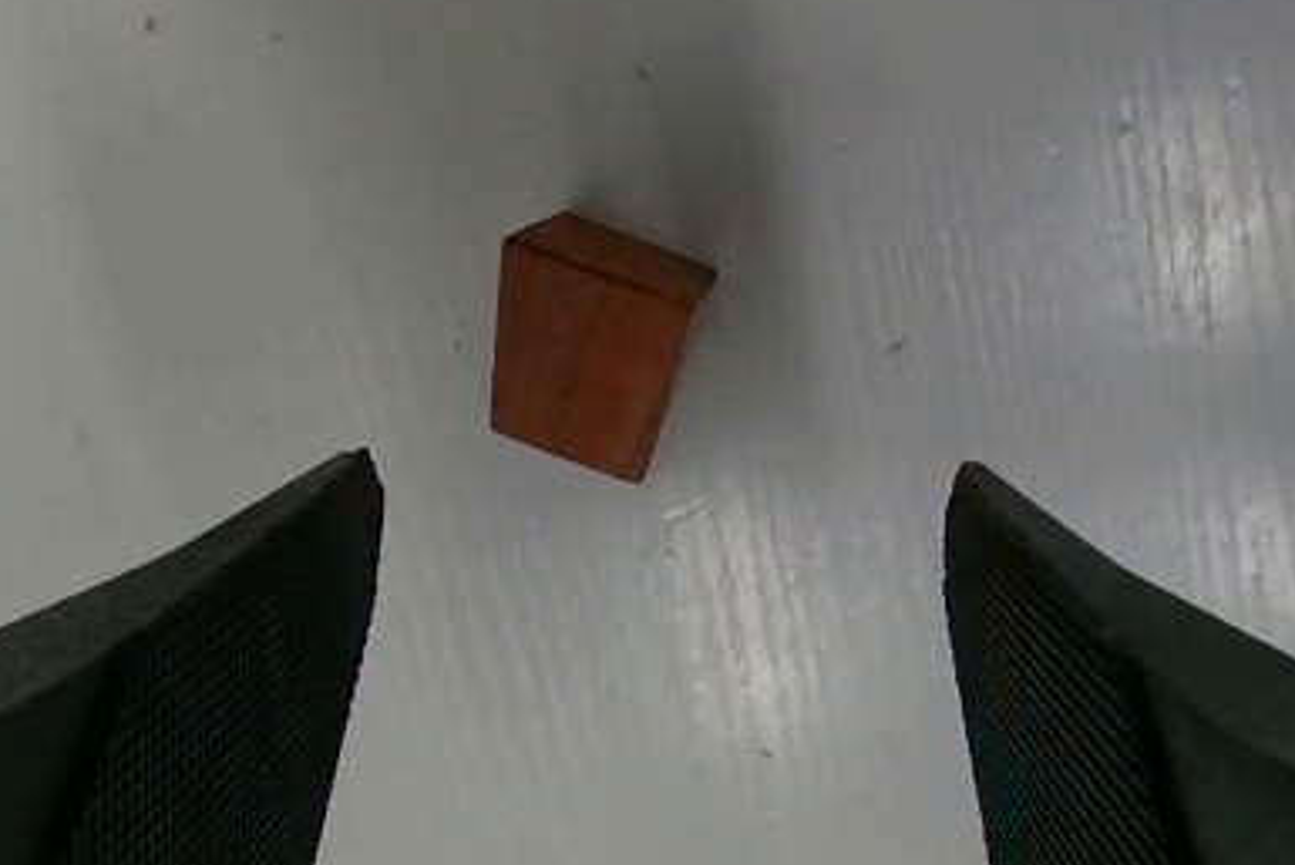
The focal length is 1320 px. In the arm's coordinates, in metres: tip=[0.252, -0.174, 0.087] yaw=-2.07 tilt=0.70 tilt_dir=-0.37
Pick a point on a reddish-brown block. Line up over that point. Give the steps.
Reddish-brown block: pixel (597, 307)
Spot straight below the gripper: (733, 349)
Error right in the image ≈ -0.017 m
Error up in the image ≈ 0.014 m
Image right, in the arm's axes = (cos(yaw), sin(yaw)) = (cos(-2.07), sin(-2.07)) = (-0.479, -0.878)
Image up, in the arm's axes = (-sin(yaw), cos(yaw)) = (0.878, -0.479)
Move = error right · image right + error up · image up = -0.017 · (-0.479, -0.878) + 0.014 · (0.878, -0.479) = (0.020, 0.008) m
Target = tip + move = (0.252, -0.174) + (0.020, 0.008) = (0.272, -0.166) m
Distance to move = √(0.020² + 0.008²) = 0.022 m
Lined up already (within 0.02 m)? 0.022 ≥ 0.02, so no
